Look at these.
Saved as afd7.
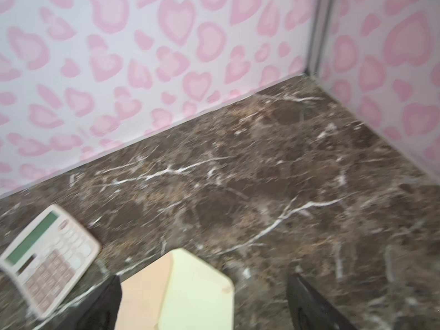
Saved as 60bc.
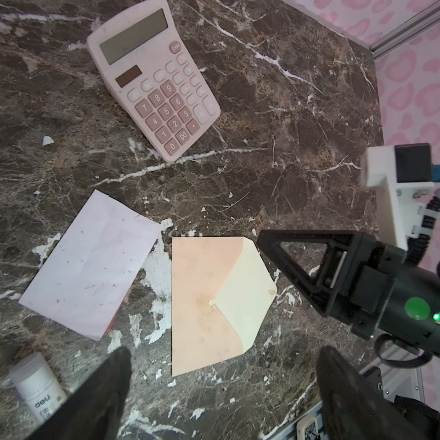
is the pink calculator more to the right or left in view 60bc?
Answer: Left
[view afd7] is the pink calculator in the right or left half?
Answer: Left
